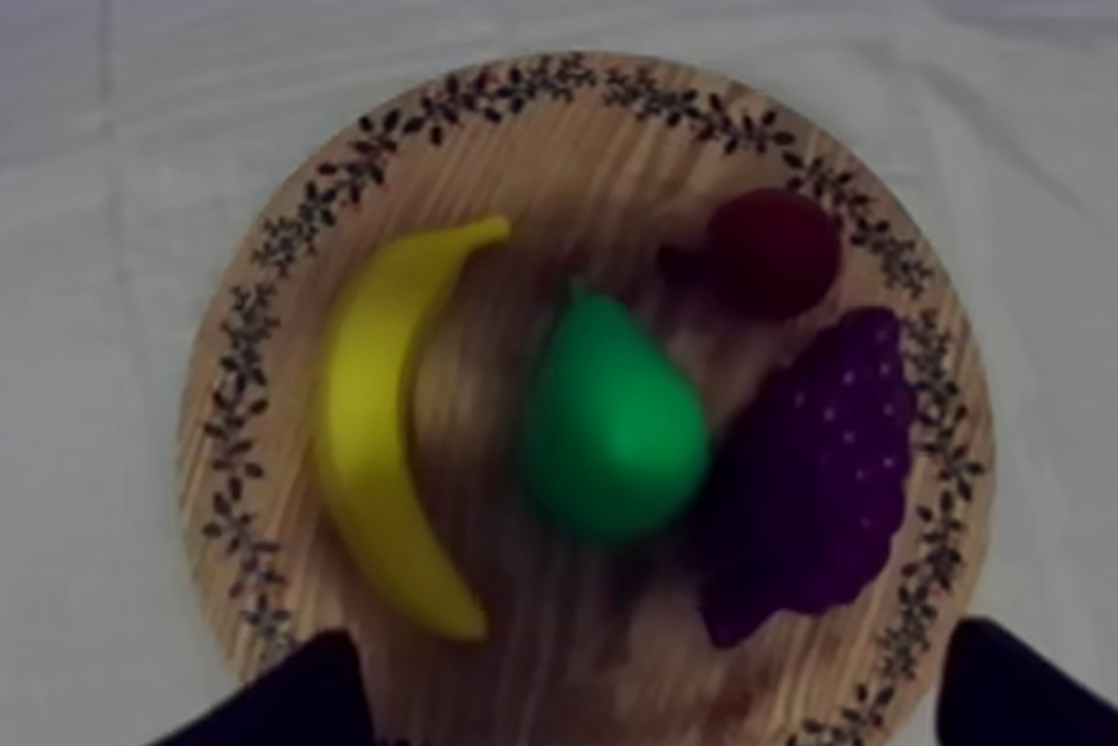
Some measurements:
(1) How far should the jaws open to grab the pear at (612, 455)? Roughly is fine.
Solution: 0.06 meters
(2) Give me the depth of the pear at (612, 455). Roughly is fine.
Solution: 0.27 meters
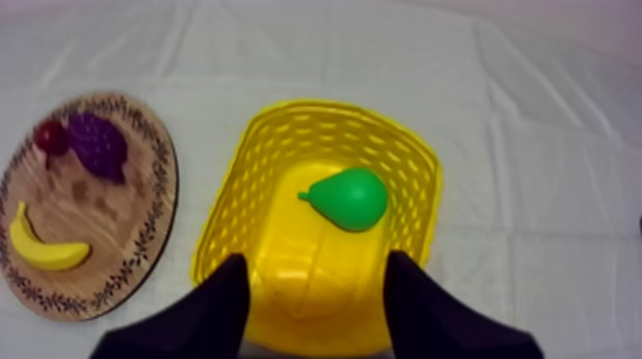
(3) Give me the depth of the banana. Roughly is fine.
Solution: 0.32 meters
